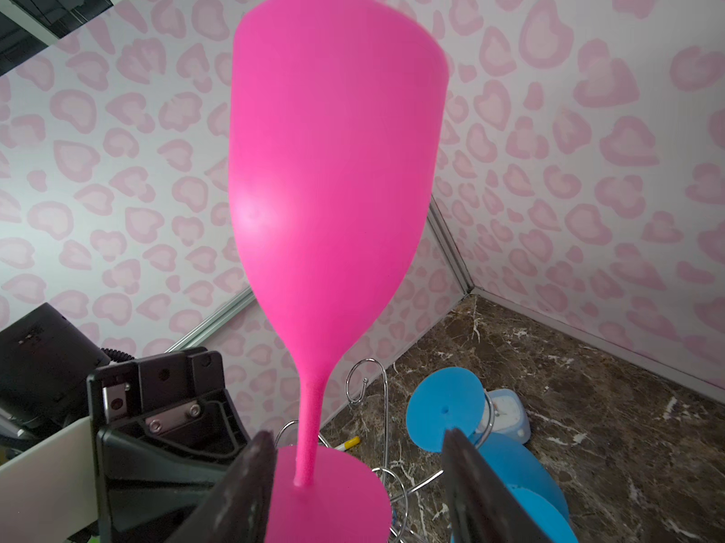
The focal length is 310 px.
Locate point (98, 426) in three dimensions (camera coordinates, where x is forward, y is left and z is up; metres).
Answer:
(0.165, 0.147, -0.081)

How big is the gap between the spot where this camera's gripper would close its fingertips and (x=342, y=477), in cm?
5.4

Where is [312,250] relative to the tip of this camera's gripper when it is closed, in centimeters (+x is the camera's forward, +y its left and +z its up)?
(0.3, 1.3, 5.7)

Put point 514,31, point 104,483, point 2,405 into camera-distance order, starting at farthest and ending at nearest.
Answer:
point 514,31 > point 2,405 > point 104,483

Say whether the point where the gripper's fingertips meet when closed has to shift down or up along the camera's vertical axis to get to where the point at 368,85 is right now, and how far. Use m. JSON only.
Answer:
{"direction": "up", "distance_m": 0.101}

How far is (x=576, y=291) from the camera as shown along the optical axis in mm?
595

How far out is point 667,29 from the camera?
297 millimetres

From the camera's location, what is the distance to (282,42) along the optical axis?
0.09 meters

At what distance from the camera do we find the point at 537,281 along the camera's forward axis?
0.68 m

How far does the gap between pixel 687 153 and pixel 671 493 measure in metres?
0.39

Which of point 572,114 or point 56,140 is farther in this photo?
point 56,140

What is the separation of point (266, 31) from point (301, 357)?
10.1 cm

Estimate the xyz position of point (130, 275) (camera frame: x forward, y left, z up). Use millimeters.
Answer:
(649, 504, -8)

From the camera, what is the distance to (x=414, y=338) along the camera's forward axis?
947mm

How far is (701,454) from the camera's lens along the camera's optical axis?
409 mm

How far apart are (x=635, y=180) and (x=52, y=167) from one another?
0.96m

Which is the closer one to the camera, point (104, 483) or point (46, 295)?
point (104, 483)

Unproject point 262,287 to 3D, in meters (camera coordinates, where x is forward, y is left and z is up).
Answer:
(0.110, 0.037, -0.006)

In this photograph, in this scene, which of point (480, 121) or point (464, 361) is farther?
point (464, 361)

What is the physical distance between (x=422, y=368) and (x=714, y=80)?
2.151ft

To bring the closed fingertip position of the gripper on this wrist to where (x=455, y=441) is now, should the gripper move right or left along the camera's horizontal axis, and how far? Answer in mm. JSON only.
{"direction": "right", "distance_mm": 29}

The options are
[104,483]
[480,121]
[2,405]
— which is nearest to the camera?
[104,483]

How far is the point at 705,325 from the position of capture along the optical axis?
1.406 ft

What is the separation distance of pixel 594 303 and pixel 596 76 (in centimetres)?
37.7

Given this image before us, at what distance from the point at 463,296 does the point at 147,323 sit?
2.807 ft

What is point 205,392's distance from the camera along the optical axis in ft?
0.65

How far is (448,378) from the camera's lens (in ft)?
0.95
